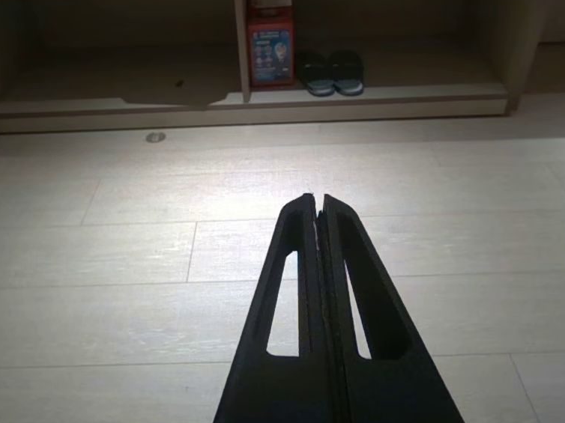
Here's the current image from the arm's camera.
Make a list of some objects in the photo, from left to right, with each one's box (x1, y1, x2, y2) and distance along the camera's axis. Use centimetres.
- red box: [247, 7, 294, 87], 143.1 cm
- dark gray slipper: [296, 51, 335, 97], 153.9 cm
- dark gray slipper: [329, 50, 365, 96], 155.2 cm

